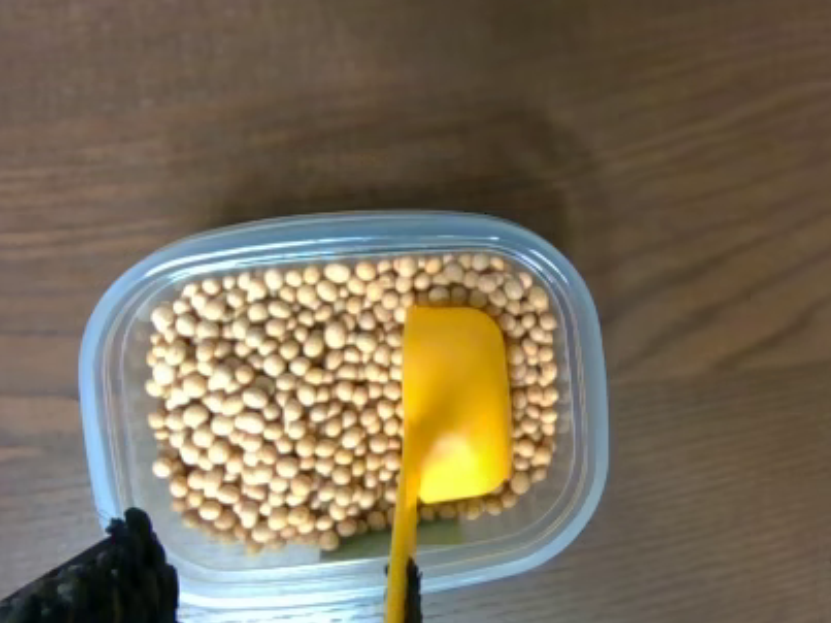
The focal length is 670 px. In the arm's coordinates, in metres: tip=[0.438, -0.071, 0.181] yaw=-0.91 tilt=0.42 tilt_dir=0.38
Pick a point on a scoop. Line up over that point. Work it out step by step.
Scoop: at (456, 376)
Where the gripper would land: (435, 423)
Error right in the image ≈ 0.007 m
Error up in the image ≈ 0.014 m
Image right, in the arm's axes = (cos(yaw), sin(yaw)) = (cos(-0.91), sin(-0.91)) = (0.614, -0.790)
Image up, in the arm's axes = (-sin(yaw), cos(yaw)) = (0.790, 0.614)
Move = error right · image right + error up · image up = 0.007 · (0.614, -0.790) + 0.014 · (0.790, 0.614) = (0.015, 0.003) m
Target = tip + move = (0.438, -0.071) + (0.015, 0.003) = (0.453, -0.068) m
Distance to move = √(0.015² + 0.003²) = 0.015 m
Lined up already (within 0.02 m)? 0.015 < 0.02, so yes
